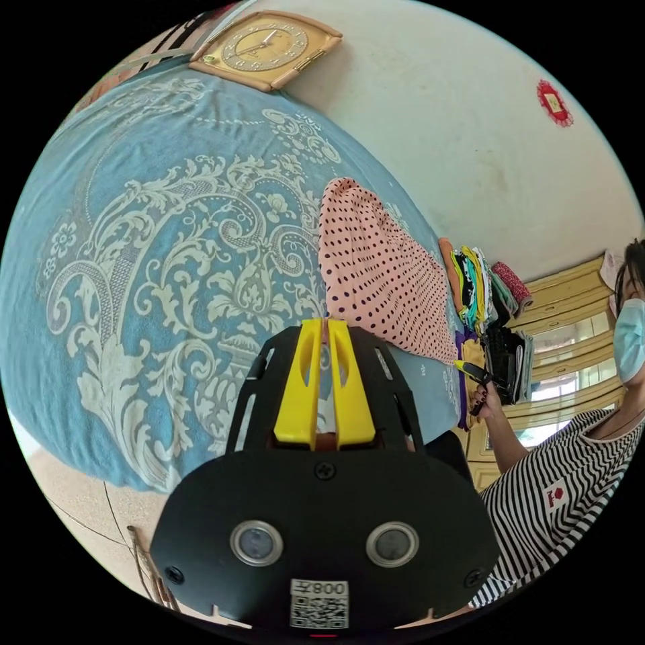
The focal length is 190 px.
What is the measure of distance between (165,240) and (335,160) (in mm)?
556

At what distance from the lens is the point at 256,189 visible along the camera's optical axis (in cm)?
25.2

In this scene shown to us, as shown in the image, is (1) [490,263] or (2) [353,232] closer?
(2) [353,232]

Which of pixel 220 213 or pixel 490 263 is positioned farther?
pixel 490 263

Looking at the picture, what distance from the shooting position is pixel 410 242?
1.963 feet

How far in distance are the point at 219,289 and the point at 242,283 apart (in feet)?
0.10

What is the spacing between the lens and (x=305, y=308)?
0.881 feet

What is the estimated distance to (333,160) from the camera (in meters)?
0.44

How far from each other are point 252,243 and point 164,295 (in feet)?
0.44

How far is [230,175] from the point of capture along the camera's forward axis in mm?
221

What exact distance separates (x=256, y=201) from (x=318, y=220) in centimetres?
13.1

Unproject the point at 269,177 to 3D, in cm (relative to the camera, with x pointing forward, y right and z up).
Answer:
(27.6, -10.5, 28.2)

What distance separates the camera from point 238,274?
21.3 cm

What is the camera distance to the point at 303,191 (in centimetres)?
32.6

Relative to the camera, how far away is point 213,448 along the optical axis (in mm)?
146

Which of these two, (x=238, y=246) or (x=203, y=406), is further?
(x=238, y=246)

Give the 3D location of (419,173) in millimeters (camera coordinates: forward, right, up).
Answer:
(767, 523, 868)
